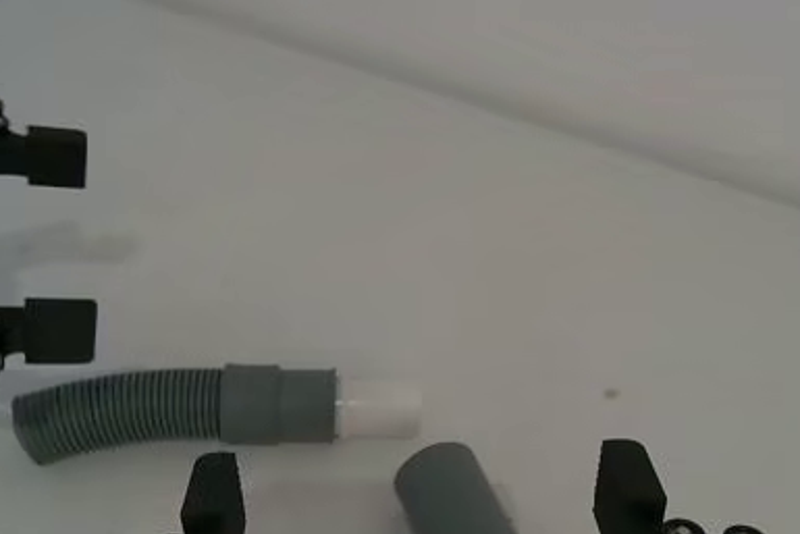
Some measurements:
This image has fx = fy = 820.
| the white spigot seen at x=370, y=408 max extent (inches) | 1.1 |
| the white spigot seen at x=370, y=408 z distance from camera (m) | 0.274 |
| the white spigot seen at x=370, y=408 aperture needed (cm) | 2.0 |
